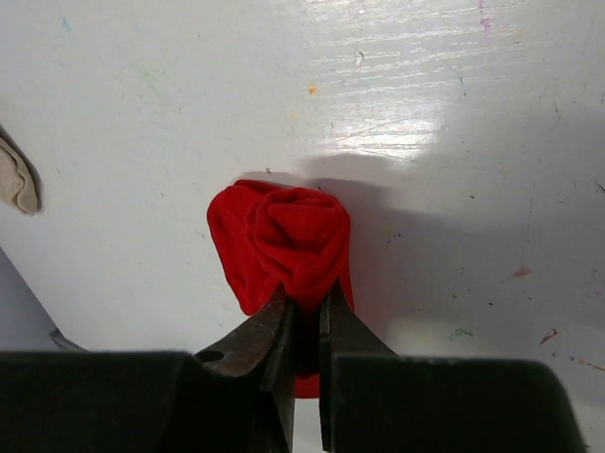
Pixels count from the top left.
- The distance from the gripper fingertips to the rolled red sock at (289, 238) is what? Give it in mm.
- 22mm.
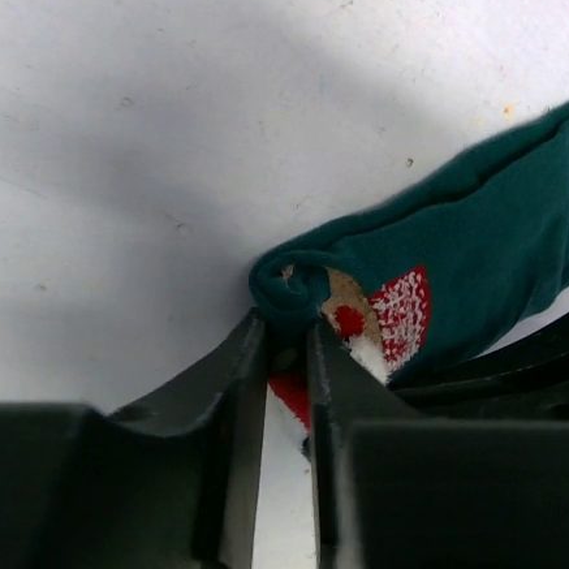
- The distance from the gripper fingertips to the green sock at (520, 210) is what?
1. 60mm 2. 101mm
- 2.
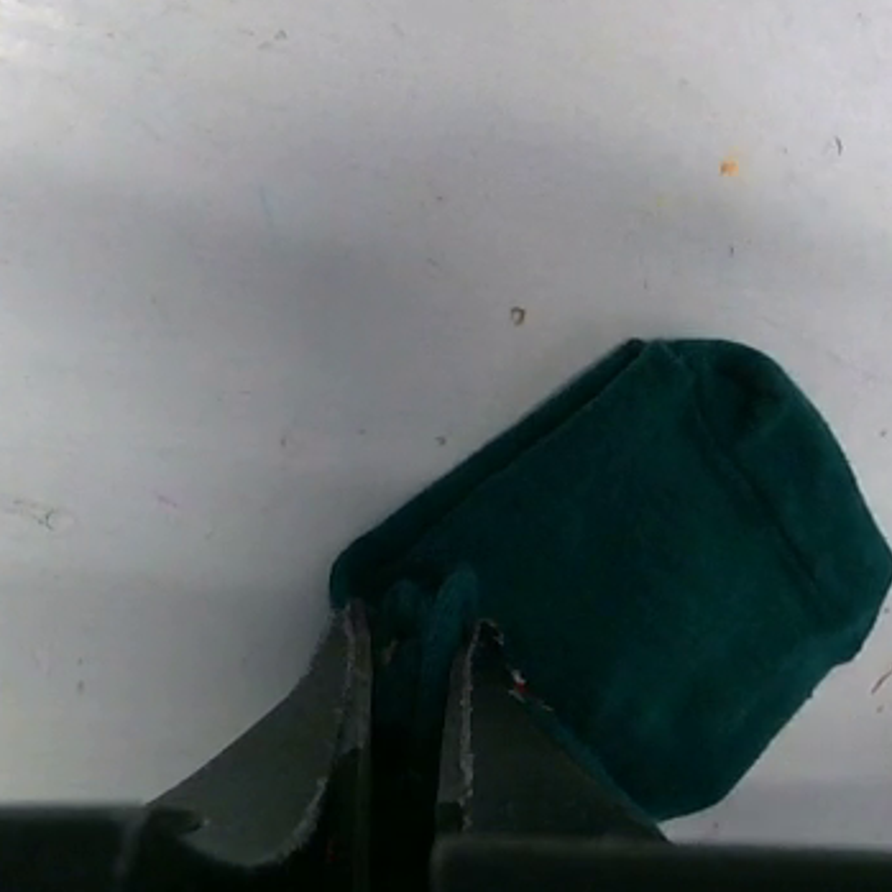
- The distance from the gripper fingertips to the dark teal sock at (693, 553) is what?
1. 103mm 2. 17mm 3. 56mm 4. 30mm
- 3.
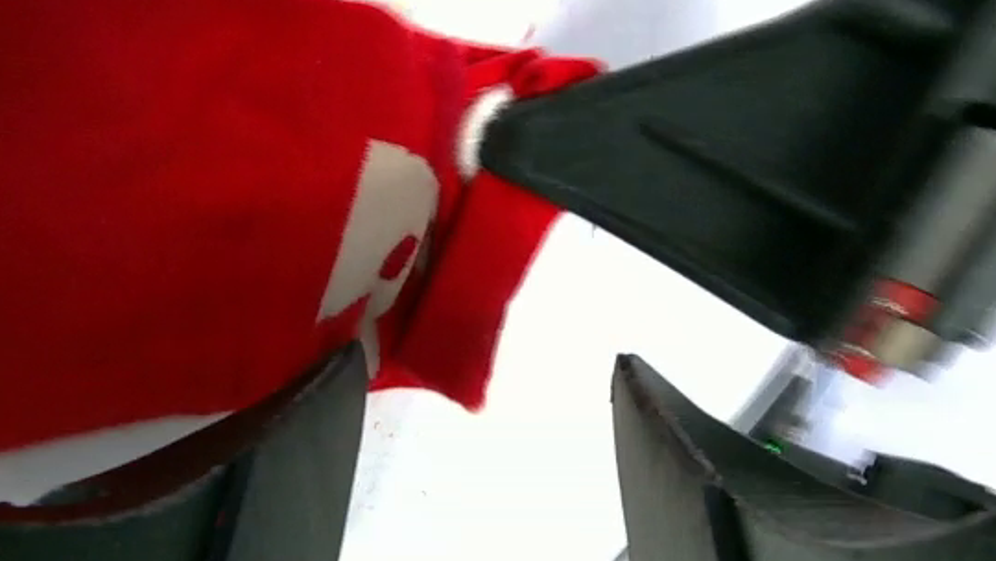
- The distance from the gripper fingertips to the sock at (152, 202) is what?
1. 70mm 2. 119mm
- 1.
